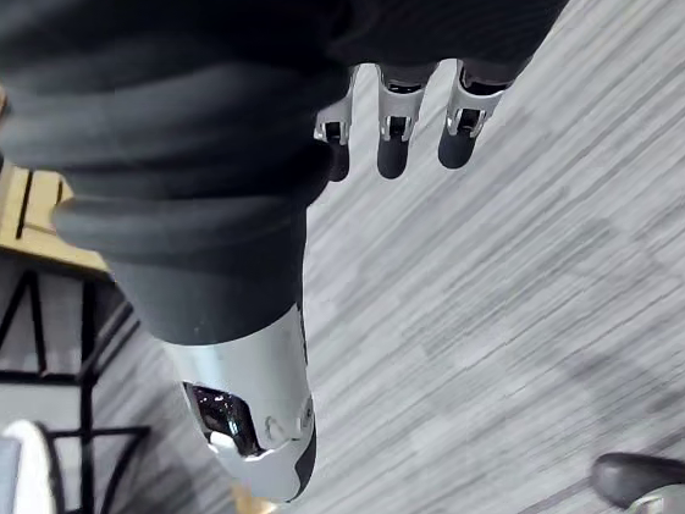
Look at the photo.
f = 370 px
which of the spot at (x=536, y=20) and the spot at (x=594, y=3) does the camera see from farther away That would be the spot at (x=594, y=3).
How much farther off is the spot at (x=285, y=402) than the spot at (x=28, y=132), in cm? It's 4.1 cm farther away.
Is it the case that the spot at (x=467, y=150) is closer to the camera than the spot at (x=640, y=16)? yes
the depth at the spot at (x=171, y=434), in cm? It's about 131.1 cm away.
How far is it from the spot at (x=28, y=132) over to the spot at (x=640, y=16), in cm? ~93.8 cm
In the actual world, the spot at (x=171, y=434) is how far from the spot at (x=467, y=150), in cm? Around 148.9 cm.
The spot at (x=594, y=3) is how far from the spot at (x=285, y=402), in cm? Best guess: 98.0 cm.
